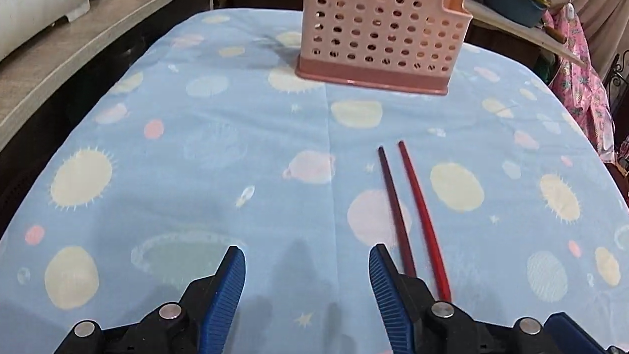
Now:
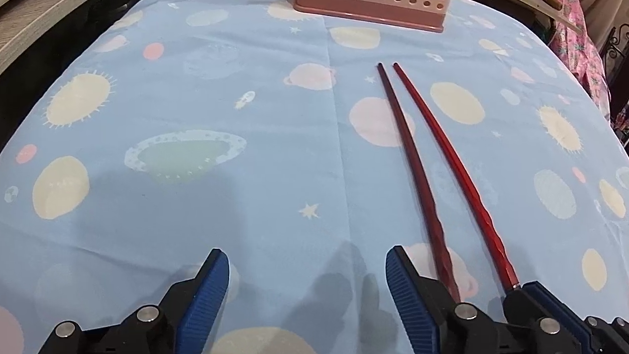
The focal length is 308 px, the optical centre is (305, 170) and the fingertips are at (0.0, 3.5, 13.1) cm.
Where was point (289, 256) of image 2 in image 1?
out of view
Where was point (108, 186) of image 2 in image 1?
[116, 282]
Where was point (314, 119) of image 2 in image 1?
[311, 219]
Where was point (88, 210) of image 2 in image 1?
[98, 304]
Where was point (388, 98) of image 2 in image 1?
[387, 189]
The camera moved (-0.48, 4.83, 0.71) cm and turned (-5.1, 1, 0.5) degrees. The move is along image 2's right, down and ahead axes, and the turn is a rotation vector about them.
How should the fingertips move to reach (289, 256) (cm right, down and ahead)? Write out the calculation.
Same point in image 1: out of view, so can't triangulate
Estimated depth ≈ 14.1 cm
Right of the camera ≈ -0.8 cm
Down from the camera ≈ 4.1 cm
Offset = (right, down, depth) - fingertips = (-0.8, 4.1, 14.1) - (0.0, 3.5, 13.1) = (-0.8, 0.6, 1.0) cm
If I closed now, would that point be between the fingertips? maybe
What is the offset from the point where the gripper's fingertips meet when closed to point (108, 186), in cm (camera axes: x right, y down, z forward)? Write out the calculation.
Same point in image 1: (116, 282)
Lens distortion: too large to triangulate
Estimated depth ≈ 15.1 cm
Right of the camera ≈ -11.4 cm
Down from the camera ≈ 1.0 cm
Offset = (right, down, depth) - fingertips = (-11.4, 1.0, 15.1) - (0.0, 3.5, 13.1) = (-11.4, -2.5, 2.0) cm
If I closed now, would that point be between the fingertips? no
